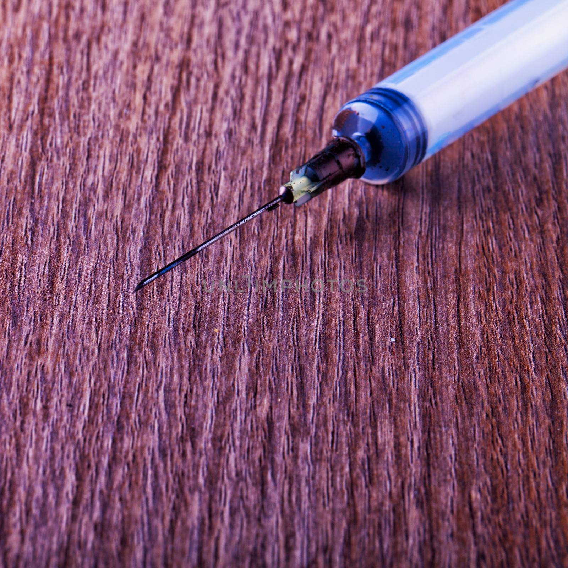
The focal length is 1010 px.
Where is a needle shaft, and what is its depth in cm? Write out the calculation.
Pixel: (211, 240)
Opposite edges: (134, 289), (287, 196)
Size in pixels = √((287 - 134)² + (289 - 196)²) = 179 px
Real size ≈ 3.0 cm
Depth = focal length · real size / size in pixels = 1010 · 3.0 / 179 = 16.9 cm
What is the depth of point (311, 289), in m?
0.176
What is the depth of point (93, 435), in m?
0.158
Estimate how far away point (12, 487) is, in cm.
15.3
